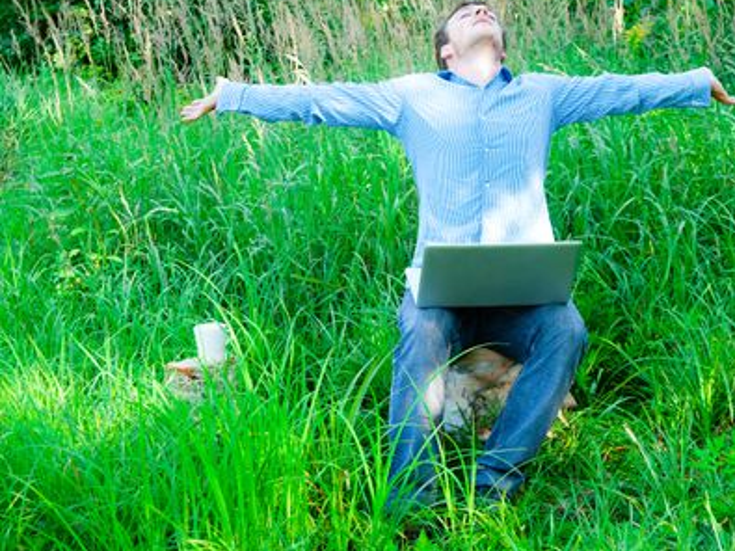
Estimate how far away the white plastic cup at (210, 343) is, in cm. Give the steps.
Endpoints: (210, 322), (210, 366)
True size ~ 12.7 cm
Size in the image = 366 - 322 = 44 px
Focal length ~ 1300 px
Depth = focal length * true size / size in the image = 1300 * 12.7 / 44 = 375.2 cm
